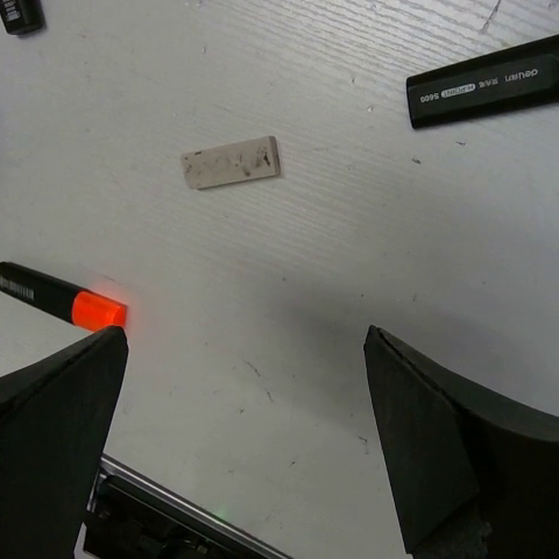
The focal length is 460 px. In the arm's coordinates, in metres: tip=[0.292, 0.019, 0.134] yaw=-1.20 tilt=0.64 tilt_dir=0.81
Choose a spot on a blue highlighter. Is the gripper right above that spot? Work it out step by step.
Blue highlighter: pixel (521, 75)
Spot straight below the gripper: (319, 251)
Gap right in the image ≈ 0.087 m
Gap up in the image ≈ 0.089 m
Image right, in the arm's axes = (cos(yaw), sin(yaw)) = (cos(-1.20), sin(-1.20)) = (0.362, -0.932)
Image up, in the arm's axes = (-sin(yaw), cos(yaw)) = (0.932, 0.362)
Move = gap right × image right + gap up × image up = 0.087 × (0.362, -0.932) + 0.089 × (0.932, 0.362) = (0.114, -0.049) m
New position = tip + move = (0.292, 0.019) + (0.114, -0.049) = (0.406, -0.030) m
Distance to move = √(0.114² + (-0.049)²) = 0.124 m
Lined up (within 0.02 m)? 0.124 ≥ 0.02, so no
